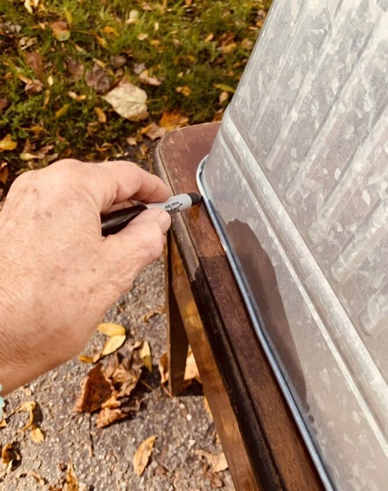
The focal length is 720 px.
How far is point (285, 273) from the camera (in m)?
0.605
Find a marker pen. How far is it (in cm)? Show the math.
Location: (135, 210)
Endpoints: (101, 225), (200, 195)
Size in pixels = √((200 − 101)² + (225 − 195)²) = 103 px
True size ≈ 9.3 cm
Distance from the camera = focal length × true size / size in pixels = 720 × 9.3 / 103 = 65.0 cm
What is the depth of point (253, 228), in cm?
63.5
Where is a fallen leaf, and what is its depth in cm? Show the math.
Location: (93, 391)
Endpoints: (83, 412), (102, 365)
Size in pixels = √((102 − 83)² + (412 − 365)²) = 51 px
True size ≈ 7.8 cm
Distance from the camera = focal length × true size / size in pixels = 720 × 7.8 / 51 = 110.1 cm
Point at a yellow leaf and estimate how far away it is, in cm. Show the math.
Location: (128, 101)
Endpoints: (113, 89), (147, 117)
Size in pixels = √((147 − 113)² + (117 − 89)²) = 44 px
True size ≈ 8.5 cm
Distance from the camera = focal length × true size / size in pixels = 720 × 8.5 / 44 = 139.1 cm
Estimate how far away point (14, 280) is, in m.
0.582
